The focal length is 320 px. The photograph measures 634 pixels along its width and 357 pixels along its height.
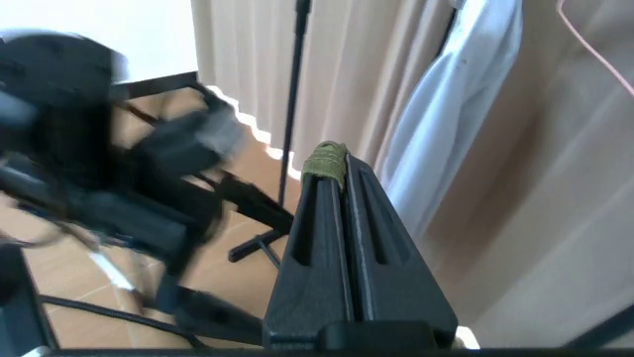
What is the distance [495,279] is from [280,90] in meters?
0.89

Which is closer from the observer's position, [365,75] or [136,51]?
[365,75]

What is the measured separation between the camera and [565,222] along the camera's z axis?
2.087 feet

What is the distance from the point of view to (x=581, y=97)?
0.55m

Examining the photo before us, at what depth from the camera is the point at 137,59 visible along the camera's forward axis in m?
1.79

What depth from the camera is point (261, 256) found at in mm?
1088

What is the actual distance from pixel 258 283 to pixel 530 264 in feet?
2.44

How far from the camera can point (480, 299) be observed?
0.87 m

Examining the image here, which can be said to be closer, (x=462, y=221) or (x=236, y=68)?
(x=462, y=221)

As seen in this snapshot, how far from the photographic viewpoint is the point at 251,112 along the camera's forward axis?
140.7 cm

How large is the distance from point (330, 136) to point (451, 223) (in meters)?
0.45

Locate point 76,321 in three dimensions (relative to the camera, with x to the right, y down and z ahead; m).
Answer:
(-0.770, 0.454, 1.014)

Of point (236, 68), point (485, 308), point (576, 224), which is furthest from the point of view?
point (236, 68)

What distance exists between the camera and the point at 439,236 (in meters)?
0.90

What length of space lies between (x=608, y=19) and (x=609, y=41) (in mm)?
32

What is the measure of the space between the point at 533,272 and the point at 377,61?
60.3cm

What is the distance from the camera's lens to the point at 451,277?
3.046 feet

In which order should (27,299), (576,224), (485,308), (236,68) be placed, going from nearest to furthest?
1. (27,299)
2. (576,224)
3. (485,308)
4. (236,68)

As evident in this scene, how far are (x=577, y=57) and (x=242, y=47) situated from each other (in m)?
1.04

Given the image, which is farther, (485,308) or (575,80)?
(485,308)

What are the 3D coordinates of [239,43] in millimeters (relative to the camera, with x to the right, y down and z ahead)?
(-301, -519, 1227)

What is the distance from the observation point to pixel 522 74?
60.1 centimetres

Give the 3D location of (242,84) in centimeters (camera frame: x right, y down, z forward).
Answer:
(-31.4, -39.0, 133.5)
